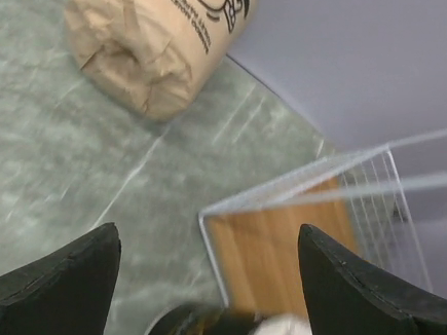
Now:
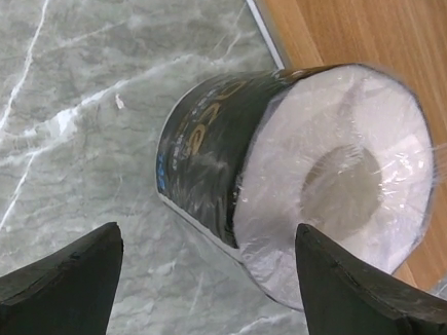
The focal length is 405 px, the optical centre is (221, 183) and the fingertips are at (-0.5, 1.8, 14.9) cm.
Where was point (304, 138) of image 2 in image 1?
out of view
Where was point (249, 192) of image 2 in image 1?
out of view
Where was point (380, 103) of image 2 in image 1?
out of view
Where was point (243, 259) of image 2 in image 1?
out of view
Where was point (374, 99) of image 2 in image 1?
out of view
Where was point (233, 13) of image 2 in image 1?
[198, 259]
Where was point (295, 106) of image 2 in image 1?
out of view
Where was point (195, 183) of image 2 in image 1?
out of view
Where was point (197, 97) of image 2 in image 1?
[177, 320]
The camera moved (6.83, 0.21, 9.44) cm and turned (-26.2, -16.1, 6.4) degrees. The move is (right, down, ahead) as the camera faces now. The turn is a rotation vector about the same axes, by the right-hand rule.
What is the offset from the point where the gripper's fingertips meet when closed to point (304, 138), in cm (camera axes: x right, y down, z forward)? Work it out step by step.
Match in image 1: out of view, so can't triangulate
Estimated depth ≈ 14.4 cm
Right of the camera = (x − centre x) × depth ÷ focal length = (304 − 221) × 14.4 ÷ 405 = 3.0 cm
Down from the camera = (y − centre y) × depth ÷ focal length = (138 − 183) × 14.4 ÷ 405 = -1.6 cm
Offset = (right, down, depth) − fingertips = (3.0, -1.6, 14.4) − (-0.5, 1.8, 14.9) = (3.5, -3.4, -0.5) cm
Would closing now pinch that exact spot? no
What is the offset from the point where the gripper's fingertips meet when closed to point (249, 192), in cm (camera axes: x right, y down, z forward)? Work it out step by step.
Match in image 1: out of view, so can't triangulate
Estimated depth ≈ 14.0 cm
Right of the camera = (x − centre x) × depth ÷ focal length = (249 − 221) × 14.0 ÷ 405 = 1.0 cm
Down from the camera = (y − centre y) × depth ÷ focal length = (192 − 183) × 14.0 ÷ 405 = 0.3 cm
Offset = (right, down, depth) − fingertips = (1.0, 0.3, 14.0) − (-0.5, 1.8, 14.9) = (1.5, -1.5, -0.9) cm
Would closing now pinch that exact spot? maybe
